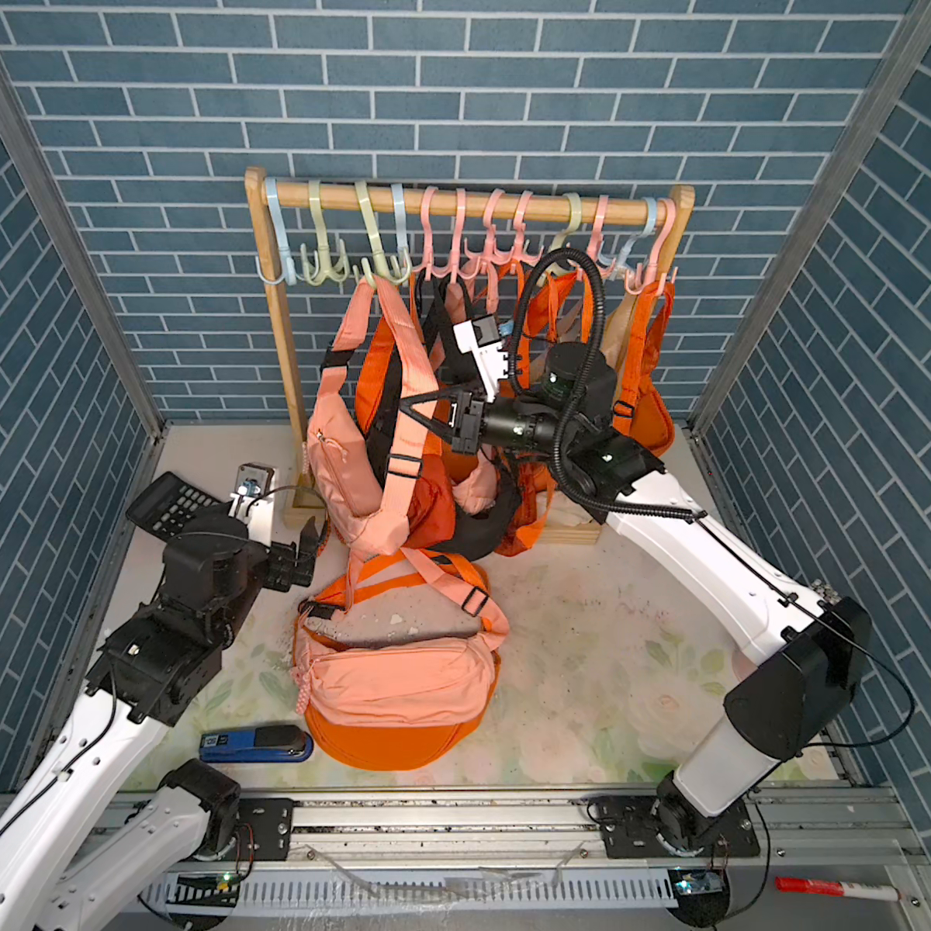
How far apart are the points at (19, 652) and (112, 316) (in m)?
0.590
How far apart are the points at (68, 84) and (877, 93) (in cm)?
110.0
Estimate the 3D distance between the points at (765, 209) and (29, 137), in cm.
112.2
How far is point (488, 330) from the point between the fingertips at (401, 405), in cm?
13.3
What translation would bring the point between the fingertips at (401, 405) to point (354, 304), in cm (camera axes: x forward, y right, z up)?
6.5, -6.1, 13.7
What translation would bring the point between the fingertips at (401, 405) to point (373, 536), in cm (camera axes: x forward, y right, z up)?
8.3, -3.7, -16.2
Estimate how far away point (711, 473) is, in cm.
122.3
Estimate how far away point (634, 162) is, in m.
0.860
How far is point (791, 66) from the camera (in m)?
0.769
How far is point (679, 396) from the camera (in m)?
1.219
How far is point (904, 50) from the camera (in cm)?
73.6
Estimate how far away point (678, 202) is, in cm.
67.2
